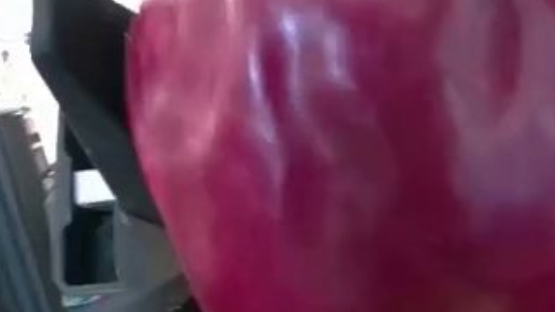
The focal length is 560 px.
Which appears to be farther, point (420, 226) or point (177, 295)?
point (177, 295)

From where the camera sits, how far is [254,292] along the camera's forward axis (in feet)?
0.231

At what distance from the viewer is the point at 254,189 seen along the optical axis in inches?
2.52

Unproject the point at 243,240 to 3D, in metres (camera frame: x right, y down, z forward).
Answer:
(-0.004, 0.010, 0.067)

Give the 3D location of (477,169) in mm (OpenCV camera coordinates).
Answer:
(22, 1, 60)

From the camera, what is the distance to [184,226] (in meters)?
0.074

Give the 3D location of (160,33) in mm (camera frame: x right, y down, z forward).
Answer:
(-14, -15, 74)

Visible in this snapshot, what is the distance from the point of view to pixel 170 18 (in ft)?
0.236

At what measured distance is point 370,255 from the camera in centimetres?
6.4

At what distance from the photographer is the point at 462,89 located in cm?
5.9

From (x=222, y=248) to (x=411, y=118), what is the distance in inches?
1.10

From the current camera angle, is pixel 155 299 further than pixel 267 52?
Yes

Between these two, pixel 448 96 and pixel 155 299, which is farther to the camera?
pixel 155 299

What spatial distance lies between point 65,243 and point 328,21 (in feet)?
0.383

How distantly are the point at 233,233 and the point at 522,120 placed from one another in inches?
1.42

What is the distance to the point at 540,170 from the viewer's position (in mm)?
61

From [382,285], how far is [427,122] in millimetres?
20

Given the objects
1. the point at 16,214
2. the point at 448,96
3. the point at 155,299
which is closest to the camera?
the point at 448,96

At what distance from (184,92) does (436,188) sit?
32 mm

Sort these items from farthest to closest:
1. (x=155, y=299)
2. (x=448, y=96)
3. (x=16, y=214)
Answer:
(x=16, y=214) → (x=155, y=299) → (x=448, y=96)

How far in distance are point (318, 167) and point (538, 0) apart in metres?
0.031

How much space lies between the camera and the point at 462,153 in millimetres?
60

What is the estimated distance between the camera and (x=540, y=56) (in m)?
0.061
